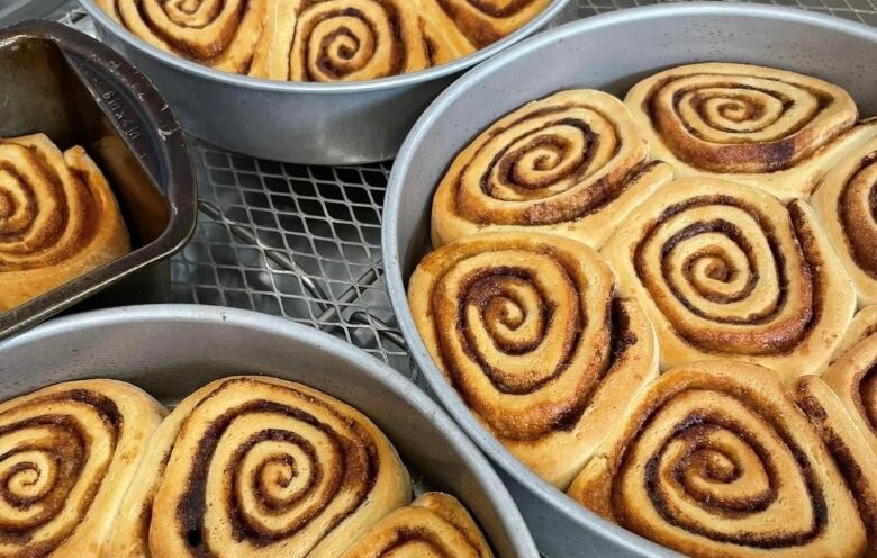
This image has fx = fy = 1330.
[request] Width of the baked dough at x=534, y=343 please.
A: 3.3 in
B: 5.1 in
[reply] A: 3.3 in
